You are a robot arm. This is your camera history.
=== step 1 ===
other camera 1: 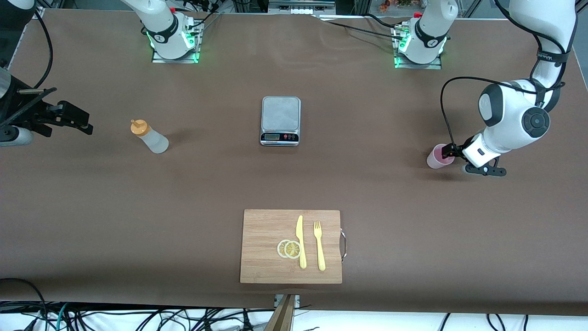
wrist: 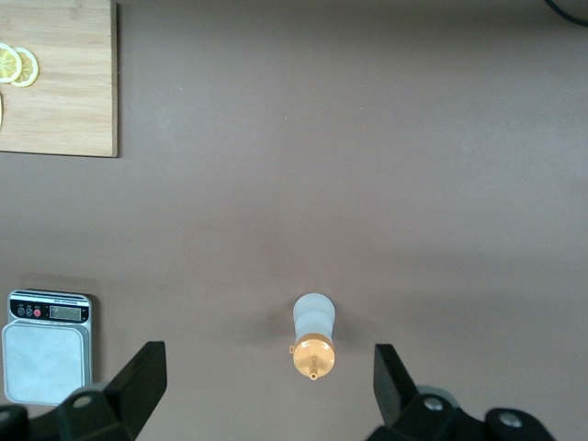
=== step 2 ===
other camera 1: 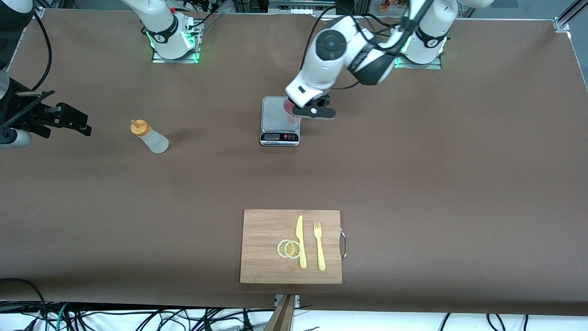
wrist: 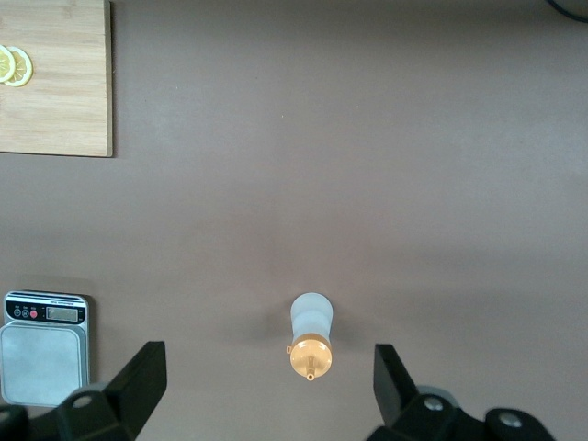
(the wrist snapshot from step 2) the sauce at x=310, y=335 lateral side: right
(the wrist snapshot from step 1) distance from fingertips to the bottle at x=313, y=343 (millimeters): 304
